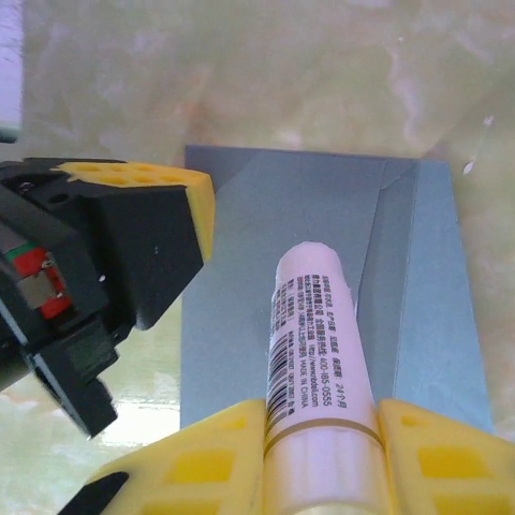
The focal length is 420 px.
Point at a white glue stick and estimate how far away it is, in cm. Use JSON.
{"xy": [325, 469], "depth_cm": 6.7}
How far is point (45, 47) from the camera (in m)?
0.195
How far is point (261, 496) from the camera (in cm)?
7.0
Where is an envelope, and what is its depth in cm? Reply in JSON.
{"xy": [384, 211], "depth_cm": 19.8}
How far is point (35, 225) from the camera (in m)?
0.110
